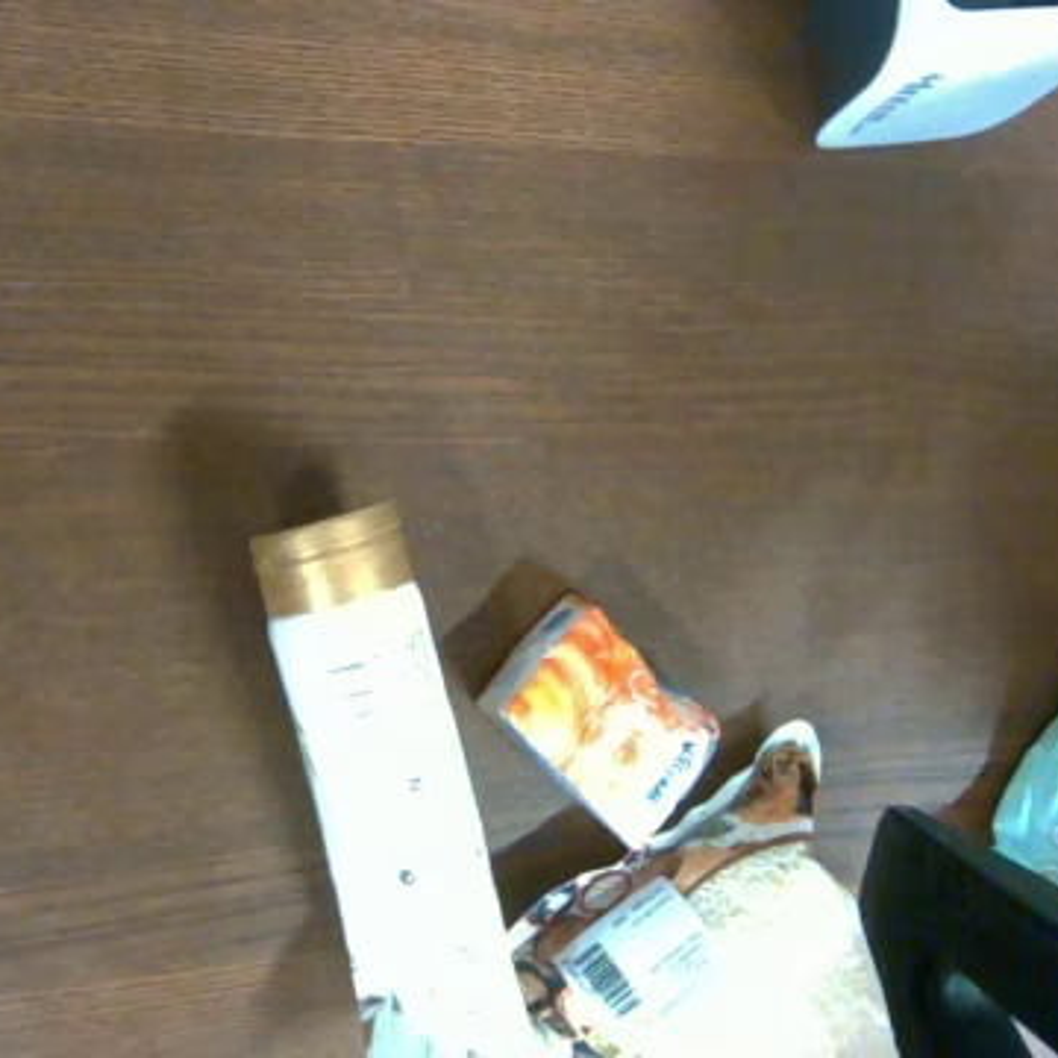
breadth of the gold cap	1 in
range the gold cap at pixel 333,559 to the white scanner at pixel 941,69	10 in
